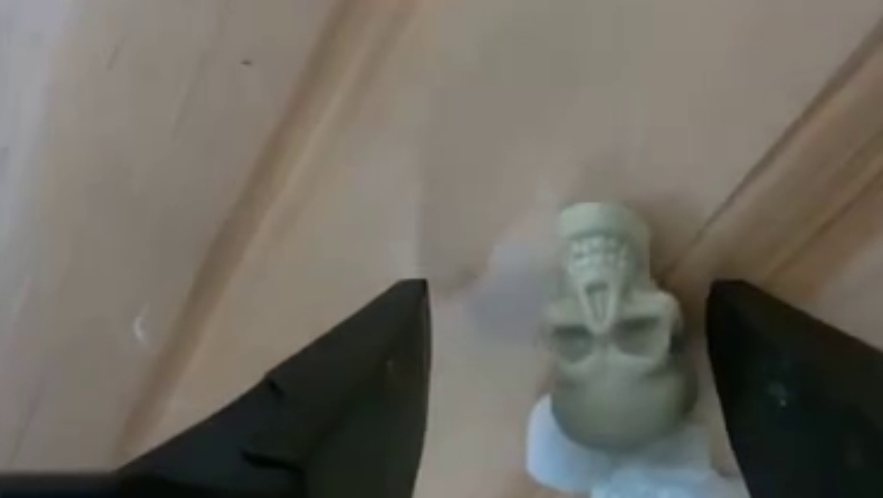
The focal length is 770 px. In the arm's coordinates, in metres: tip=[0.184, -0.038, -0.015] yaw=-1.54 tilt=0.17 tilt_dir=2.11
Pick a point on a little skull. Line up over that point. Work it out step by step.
Little skull: pixel (610, 332)
Where the gripper would land: (575, 315)
Gap right in the image ≈ 0.004 m
Gap up in the image ≈ 0.003 m
Image right, in the arm's axes = (cos(yaw), sin(yaw)) = (cos(-1.54), sin(-1.54)) = (0.031, -1.000)
Image up, in the arm's axes = (-sin(yaw), cos(yaw)) = (1.000, 0.031)
Move = gap right × image right + gap up × image up = 0.004 × (0.031, -1.000) + 0.003 × (1.000, 0.031) = (0.003, -0.004) m
Goal = tip + move = (0.184, -0.038) + (0.003, -0.004) = (0.187, -0.042) m
Distance to move = √(0.003² + (-0.004)²) = 0.005 m
Lined up to begin with (within 0.02 m)? 0.005 < 0.02, so yes
